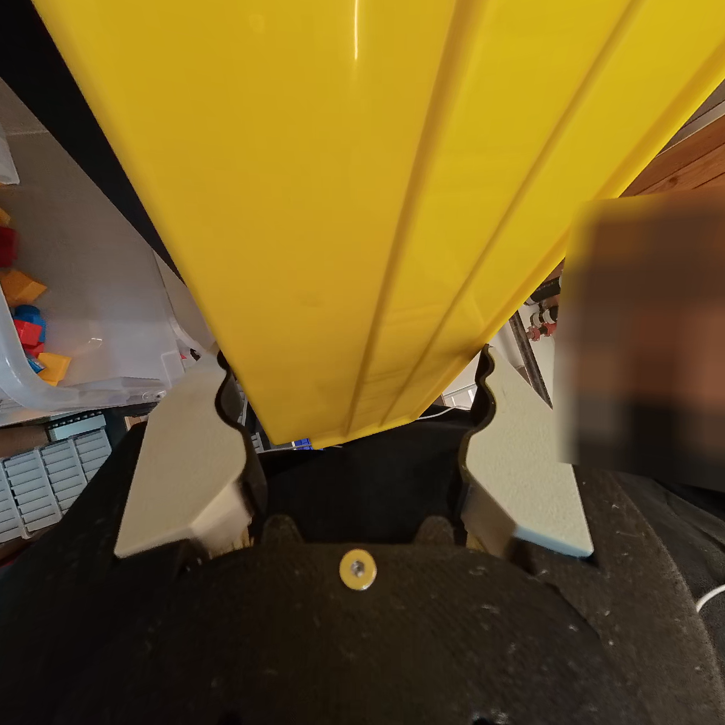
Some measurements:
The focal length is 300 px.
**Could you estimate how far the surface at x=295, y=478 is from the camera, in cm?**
27.0 centimetres

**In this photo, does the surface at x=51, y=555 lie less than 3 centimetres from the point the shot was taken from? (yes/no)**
no

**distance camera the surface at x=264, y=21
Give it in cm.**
4.2 centimetres

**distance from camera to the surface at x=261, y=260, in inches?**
3.0 inches

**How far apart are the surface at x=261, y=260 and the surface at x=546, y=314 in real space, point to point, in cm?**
233.4 centimetres

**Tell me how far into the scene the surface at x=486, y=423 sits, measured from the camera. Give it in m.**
0.086 metres

